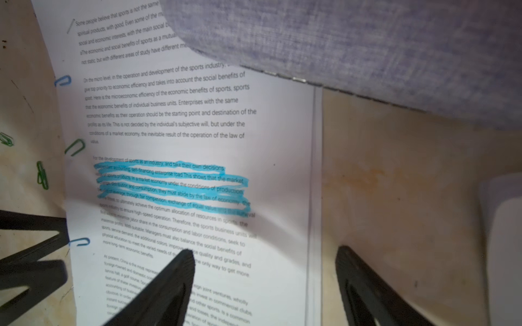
Input: Turn this photo upside down. Is the gripper then to the left or right of the green paperclip at (78, 140)?
Output: left
Input: If the camera image were mistakenly flipped horizontally, would the blue paperclip at (66, 77) appear to the left or right of the gripper?
Output: right
